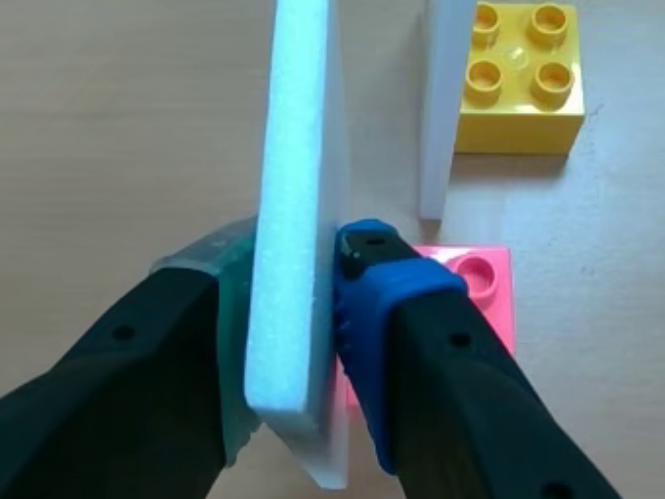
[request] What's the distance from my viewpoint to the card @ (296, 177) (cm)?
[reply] 10 cm
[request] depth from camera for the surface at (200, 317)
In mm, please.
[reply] 101 mm
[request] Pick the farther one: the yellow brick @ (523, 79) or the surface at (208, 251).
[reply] the yellow brick @ (523, 79)
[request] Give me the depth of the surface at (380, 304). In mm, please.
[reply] 99 mm
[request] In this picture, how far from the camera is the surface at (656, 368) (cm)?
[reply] 18 cm
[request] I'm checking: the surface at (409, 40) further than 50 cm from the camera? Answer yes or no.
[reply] no
